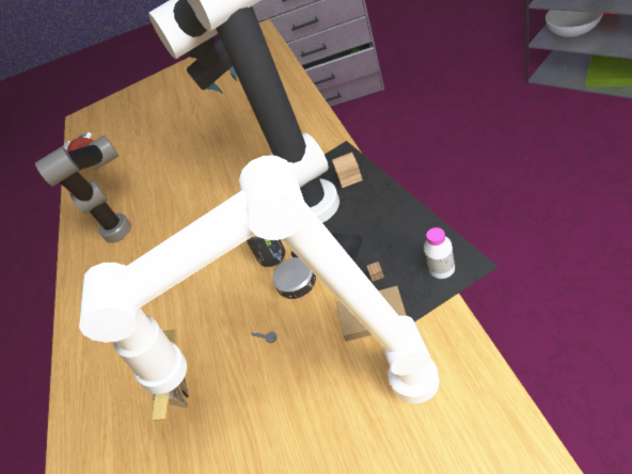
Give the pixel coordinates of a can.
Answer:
(294,279)

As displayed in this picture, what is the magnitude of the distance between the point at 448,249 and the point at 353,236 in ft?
0.739

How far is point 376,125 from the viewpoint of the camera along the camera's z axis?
2353 millimetres

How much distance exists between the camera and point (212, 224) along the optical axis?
524 millimetres

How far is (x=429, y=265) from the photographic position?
3.230 feet

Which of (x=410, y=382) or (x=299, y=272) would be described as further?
(x=299, y=272)

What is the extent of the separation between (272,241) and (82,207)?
50.6cm

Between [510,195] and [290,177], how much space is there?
153.4cm

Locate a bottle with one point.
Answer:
(439, 254)

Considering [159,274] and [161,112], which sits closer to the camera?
[159,274]

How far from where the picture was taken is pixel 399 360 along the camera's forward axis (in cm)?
76.0

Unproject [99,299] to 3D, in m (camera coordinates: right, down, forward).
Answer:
(-0.223, 0.064, 0.528)

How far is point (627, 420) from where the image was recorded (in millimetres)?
1349

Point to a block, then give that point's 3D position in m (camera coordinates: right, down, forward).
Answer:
[347, 170], at (0.069, -0.149, 1.195)

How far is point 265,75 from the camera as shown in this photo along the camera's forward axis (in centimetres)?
92.9

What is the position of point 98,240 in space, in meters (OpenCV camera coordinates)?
(-0.577, 0.010, 1.364)

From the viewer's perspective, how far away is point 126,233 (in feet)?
4.384

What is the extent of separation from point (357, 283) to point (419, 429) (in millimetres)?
328

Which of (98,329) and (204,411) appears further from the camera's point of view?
(204,411)

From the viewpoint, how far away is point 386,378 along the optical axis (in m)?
0.900
